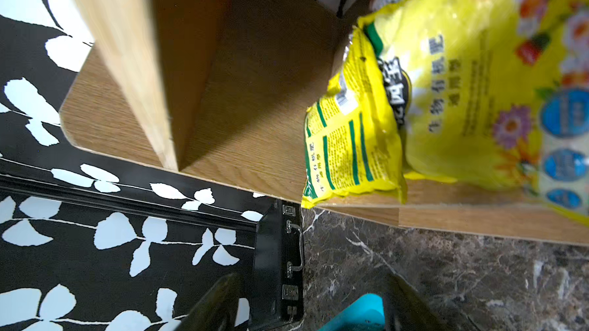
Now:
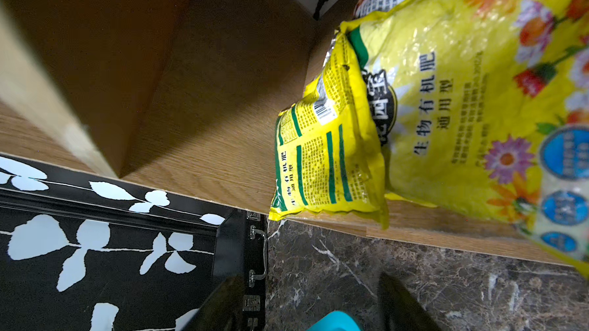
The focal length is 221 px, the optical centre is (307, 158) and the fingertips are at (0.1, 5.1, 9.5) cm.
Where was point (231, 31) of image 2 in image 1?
[261, 38]
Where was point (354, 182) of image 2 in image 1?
[374, 163]
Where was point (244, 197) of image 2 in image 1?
[278, 187]
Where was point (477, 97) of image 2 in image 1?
[483, 72]
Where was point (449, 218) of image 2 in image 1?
[467, 192]
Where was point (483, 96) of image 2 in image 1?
[489, 70]
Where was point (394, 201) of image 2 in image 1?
[415, 180]
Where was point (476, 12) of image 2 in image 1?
out of view
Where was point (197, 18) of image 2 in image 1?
[233, 31]
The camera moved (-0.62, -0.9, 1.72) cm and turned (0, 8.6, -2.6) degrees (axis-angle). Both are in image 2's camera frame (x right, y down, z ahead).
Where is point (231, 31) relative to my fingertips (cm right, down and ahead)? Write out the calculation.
Match in image 1: (261, 38)
Lens distortion: small
With the camera's turn undone = (261, 38) rotated by (0, -8.6, 2.6) degrees = (231, 30)
Disparity in y = 30 - 31 = -1 px, too small to triangulate
Depth: about 23.4 cm
Right of the camera: about -8.1 cm
Down from the camera: about -12.6 cm
From the fingertips = (right, down, depth) - fingertips = (-8.1, -12.6, 23.4) - (0.1, 5.1, 9.5) = (-8.2, -17.7, 13.9) cm
If I closed now, would that point be between the fingertips? no
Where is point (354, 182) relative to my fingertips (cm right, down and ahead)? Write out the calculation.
Match in image 1: (374, 163)
Lens distortion: small
With the camera's turn undone = (374, 163) rotated by (0, -8.6, 2.6) degrees = (339, 165)
Disparity in y = 165 - 182 = -17 px
Pixels from centre = 165 - 158 = 7 px
Depth = (focal length * move down - pixels from centre * move ahead) / disparity = (221 * (-0.9) - 7 * 1.72) / (-17) = (-198.9 - 12.04) / (-17) = -210.94 / (-17) = 12.4 cm
Right of the camera = (x - centre x) * depth / focal length = (354 - 307) * 12.4 / 221 = 2.6 cm
Down from the camera = (y - centre y) * depth / focal length = (182 - 158) * 12.4 / 221 = 1.3 cm
From the fingertips = (right, down, depth) - fingertips = (2.6, 1.3, 12.4) - (0.1, 5.1, 9.5) = (2.5, -3.8, 2.9) cm
If I closed now, would that point be between the fingertips? no
